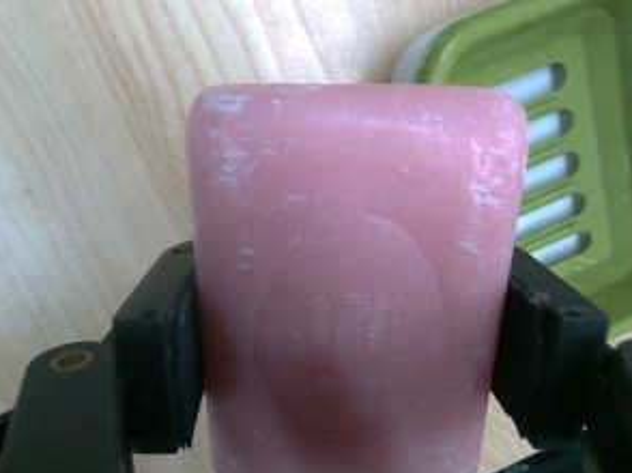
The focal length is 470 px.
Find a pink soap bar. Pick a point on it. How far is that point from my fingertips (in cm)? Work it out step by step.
Where the fingertips would meet: at (349, 293), depth ≈ 11.2 cm
Pink soap bar: at (355, 179), depth ≈ 7.3 cm
Forward = object depth - fingertip depth = 7.3 - 11.2 = -3.9 cm
Right of the fingertips ≈ -0.2 cm
Down from the fingertips ≈ -2.1 cm
Straight-line distance = sqrt(forward^2 + right^2 + down^2) = sqrt((-3.9)^2 + (-0.2)^2 + (-2.1)^2) = 4.4 cm
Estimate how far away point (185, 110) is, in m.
0.162
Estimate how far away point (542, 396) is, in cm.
7.6
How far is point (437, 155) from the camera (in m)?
0.071
